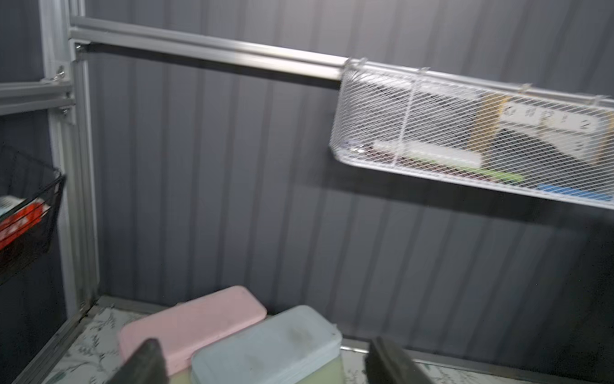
Operator: I want the one farther from the camera, the spot at pixel (514, 181) or the spot at pixel (128, 298). Answer in JSON.
Robot: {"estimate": "spot at pixel (128, 298)"}
Operator: I'm checking: the spot at pixel (67, 292) further than 300 millimeters from the camera? Answer in JSON.
Robot: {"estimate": true}
Operator: The spot at pixel (35, 48) or the spot at pixel (467, 334): which one is farther away from the camera? Answer in JSON.
Robot: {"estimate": "spot at pixel (467, 334)"}
